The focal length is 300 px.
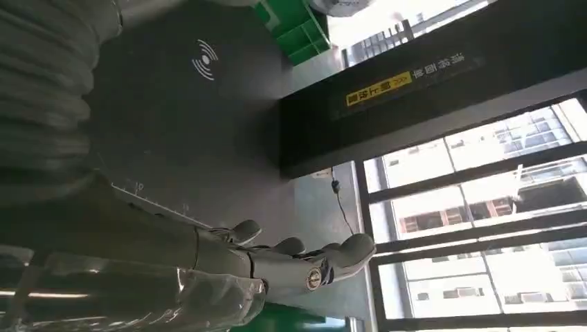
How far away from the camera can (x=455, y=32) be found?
37.7 cm

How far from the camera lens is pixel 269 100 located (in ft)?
1.597

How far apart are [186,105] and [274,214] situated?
0.608 feet

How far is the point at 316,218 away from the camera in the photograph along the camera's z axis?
0.556 metres

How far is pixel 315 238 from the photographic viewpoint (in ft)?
1.733

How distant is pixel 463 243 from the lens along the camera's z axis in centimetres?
270.0

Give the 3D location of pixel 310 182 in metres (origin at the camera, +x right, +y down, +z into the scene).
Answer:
(0.031, 0.028, 0.567)

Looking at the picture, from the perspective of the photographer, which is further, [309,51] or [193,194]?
[309,51]

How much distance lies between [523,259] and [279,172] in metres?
2.797

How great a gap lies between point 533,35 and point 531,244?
9.078 ft

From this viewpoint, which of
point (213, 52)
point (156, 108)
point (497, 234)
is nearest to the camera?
point (156, 108)

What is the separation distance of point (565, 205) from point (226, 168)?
303.1cm

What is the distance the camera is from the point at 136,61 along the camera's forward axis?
0.842 feet

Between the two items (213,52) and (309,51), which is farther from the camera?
(309,51)

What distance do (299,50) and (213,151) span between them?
379 millimetres

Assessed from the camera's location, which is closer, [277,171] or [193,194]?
[193,194]

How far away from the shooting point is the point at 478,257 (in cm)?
260.3

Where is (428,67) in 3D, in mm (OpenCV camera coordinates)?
(171, -128, 378)

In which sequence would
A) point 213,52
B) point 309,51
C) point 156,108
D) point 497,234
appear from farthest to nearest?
point 497,234 → point 309,51 → point 213,52 → point 156,108

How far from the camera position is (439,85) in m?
0.360

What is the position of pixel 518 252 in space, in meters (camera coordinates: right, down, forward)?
(1.842, 0.697, 2.435)

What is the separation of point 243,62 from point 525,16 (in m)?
0.350

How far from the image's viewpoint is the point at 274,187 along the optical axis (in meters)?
0.429
